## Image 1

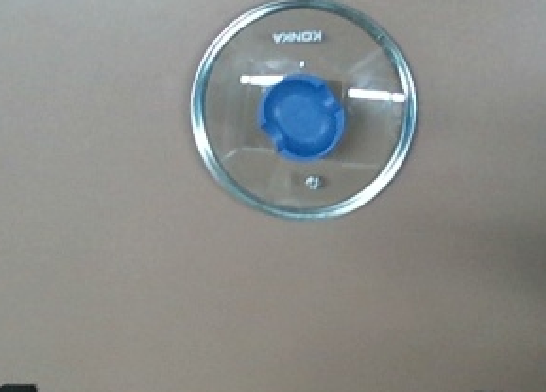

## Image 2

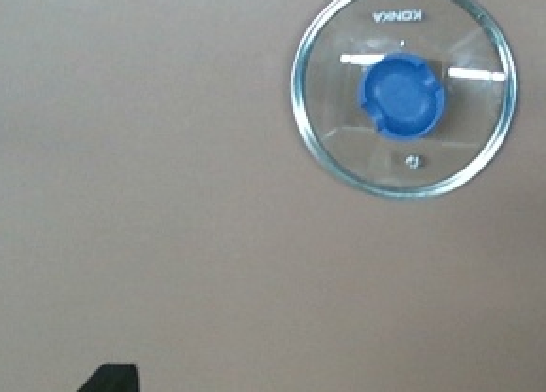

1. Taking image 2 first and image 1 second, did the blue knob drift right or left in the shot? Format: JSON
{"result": "left"}
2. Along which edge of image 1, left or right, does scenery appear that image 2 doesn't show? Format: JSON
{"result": "right"}
